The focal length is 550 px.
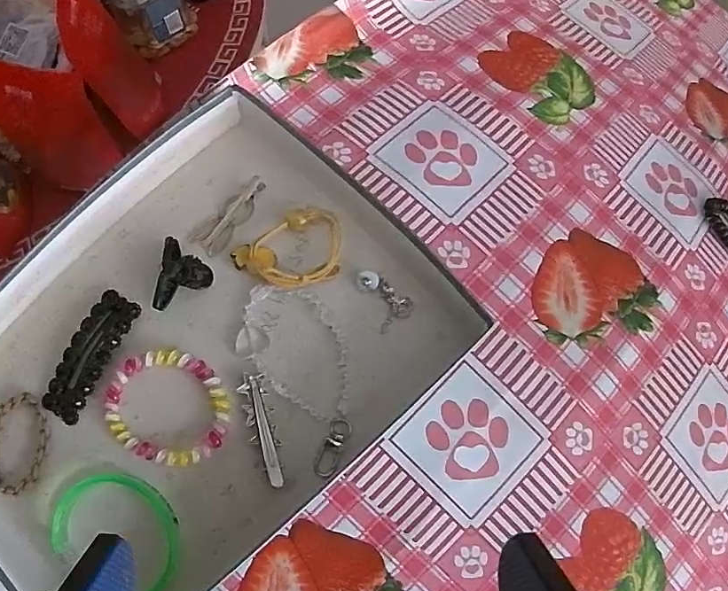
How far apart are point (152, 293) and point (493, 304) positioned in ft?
0.643

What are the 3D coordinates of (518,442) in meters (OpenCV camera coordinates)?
(0.087, 0.079, 0.286)

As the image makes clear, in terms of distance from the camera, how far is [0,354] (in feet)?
0.919

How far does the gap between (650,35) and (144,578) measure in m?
0.566

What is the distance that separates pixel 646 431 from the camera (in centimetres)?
29.2

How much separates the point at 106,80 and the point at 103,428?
0.357 m

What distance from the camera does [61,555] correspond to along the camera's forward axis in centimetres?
24.1

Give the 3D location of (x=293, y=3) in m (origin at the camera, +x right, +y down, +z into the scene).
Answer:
(-0.136, -0.643, 1.061)

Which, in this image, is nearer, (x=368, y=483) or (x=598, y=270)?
(x=368, y=483)

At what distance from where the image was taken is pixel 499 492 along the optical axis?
277 mm

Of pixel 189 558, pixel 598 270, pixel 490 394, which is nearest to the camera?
pixel 189 558

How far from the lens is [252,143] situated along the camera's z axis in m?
0.329

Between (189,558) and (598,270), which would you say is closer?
(189,558)

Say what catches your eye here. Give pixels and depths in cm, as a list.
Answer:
- strawberry tablecloth (596, 362): 30.3 cm

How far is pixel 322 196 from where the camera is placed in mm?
319

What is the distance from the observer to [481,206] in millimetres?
332

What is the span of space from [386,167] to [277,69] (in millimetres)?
101

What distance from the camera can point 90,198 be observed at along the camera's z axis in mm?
283
